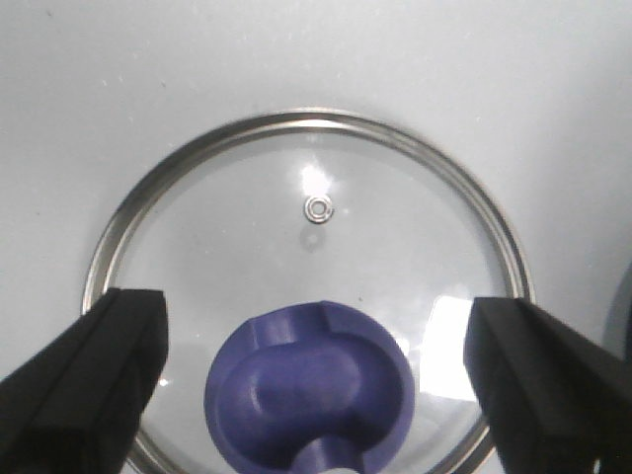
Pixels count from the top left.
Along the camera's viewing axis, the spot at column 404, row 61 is 18 cm out.
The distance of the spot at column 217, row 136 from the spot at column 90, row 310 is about 10 cm.
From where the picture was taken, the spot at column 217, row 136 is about 18 cm away.
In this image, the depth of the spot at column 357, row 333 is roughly 14 cm.
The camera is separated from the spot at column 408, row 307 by 19 cm.
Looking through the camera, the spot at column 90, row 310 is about 10 cm away.
